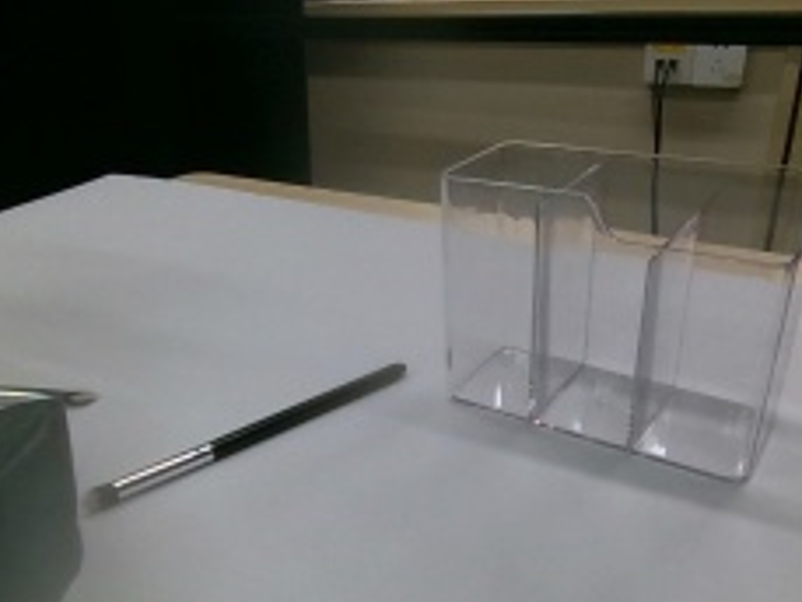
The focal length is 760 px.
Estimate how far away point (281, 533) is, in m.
0.27
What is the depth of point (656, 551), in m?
0.25
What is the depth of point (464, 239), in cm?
29.6
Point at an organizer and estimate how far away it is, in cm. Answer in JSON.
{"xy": [621, 253], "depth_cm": 26.1}
